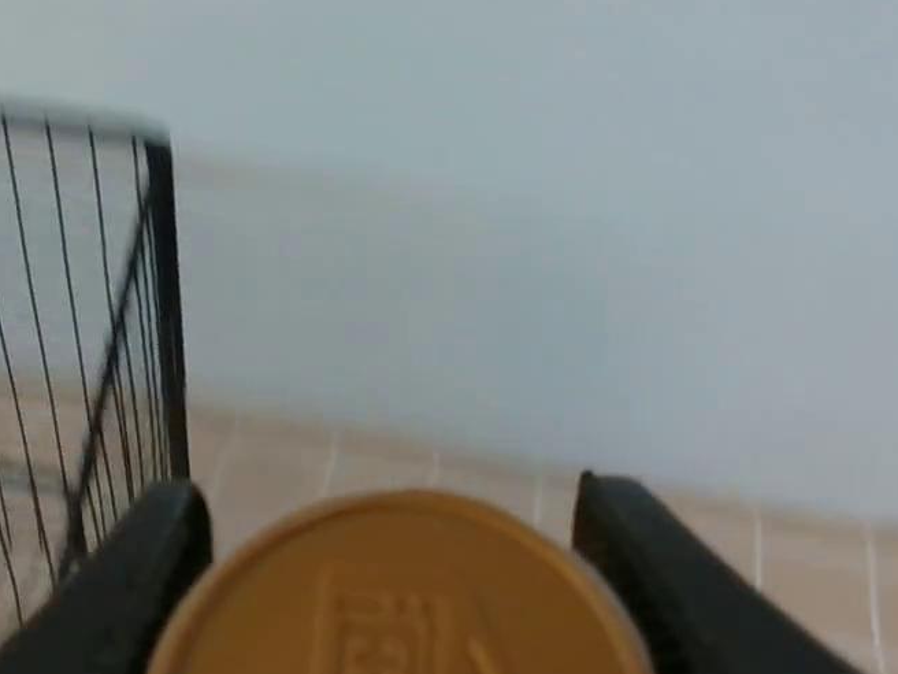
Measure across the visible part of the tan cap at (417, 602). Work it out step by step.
Physical size ~ 2.8 cm
Endpoints: (180, 602), (620, 602)
Apparent size = 620 - 180 = 440 px
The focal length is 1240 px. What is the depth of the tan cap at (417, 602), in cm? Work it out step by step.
Distance = focal length * physical size / apparent size = 1240 * 2.8 / 440 = 7.9 cm
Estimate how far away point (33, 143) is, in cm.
51.6
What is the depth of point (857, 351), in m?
0.50
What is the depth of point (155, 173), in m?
0.36
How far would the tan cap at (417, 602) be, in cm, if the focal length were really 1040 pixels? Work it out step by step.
Distance = focal length * physical size / apparent size = 1040 * 2.8 / 440 = 6.6 cm
